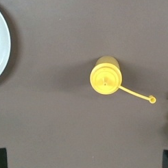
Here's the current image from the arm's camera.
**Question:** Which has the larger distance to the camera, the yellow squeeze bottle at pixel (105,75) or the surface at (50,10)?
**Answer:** The surface at (50,10)

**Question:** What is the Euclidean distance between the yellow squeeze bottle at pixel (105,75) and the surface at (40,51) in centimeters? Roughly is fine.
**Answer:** 20 centimetres

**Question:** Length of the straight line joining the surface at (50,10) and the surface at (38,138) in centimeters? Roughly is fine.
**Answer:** 27 centimetres

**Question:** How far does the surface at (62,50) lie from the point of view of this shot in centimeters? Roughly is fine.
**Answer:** 53 centimetres

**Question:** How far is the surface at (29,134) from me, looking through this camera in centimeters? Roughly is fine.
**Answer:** 58 centimetres

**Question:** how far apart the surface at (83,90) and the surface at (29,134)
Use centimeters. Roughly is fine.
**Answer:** 15 centimetres

